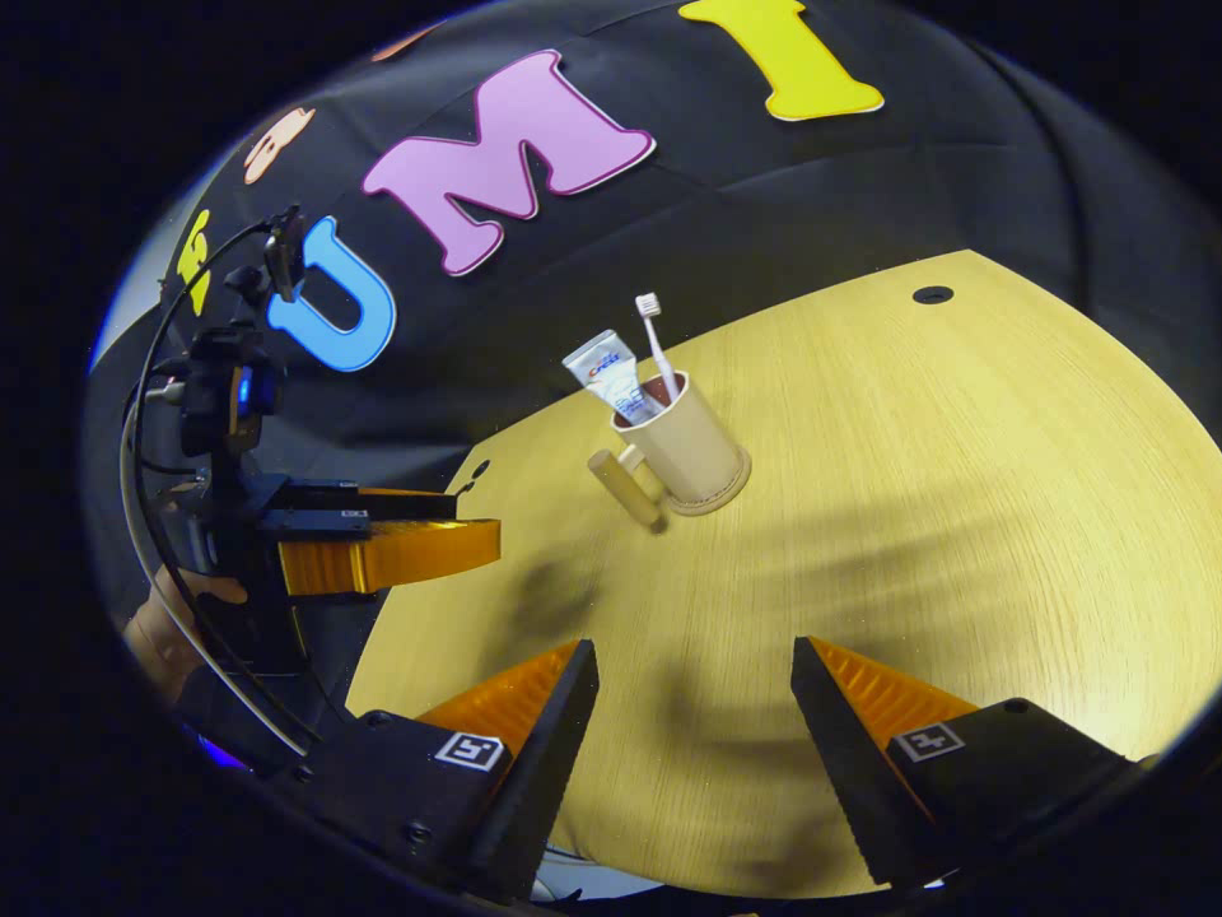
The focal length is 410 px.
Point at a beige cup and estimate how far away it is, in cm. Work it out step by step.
Position in the image: (685, 443)
Opposite edges: (619, 498), (720, 420)
Span in the image = √((720 − 619)² + (498 − 420)²) = 128 px
Actual span ≈ 11.1 cm
Distance from the camera = focal length × actual span ÷ span in the image = 410 × 11.1 ÷ 128 = 35.6 cm
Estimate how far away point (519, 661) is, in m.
0.33
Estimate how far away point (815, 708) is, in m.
0.11
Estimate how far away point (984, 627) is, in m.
0.16
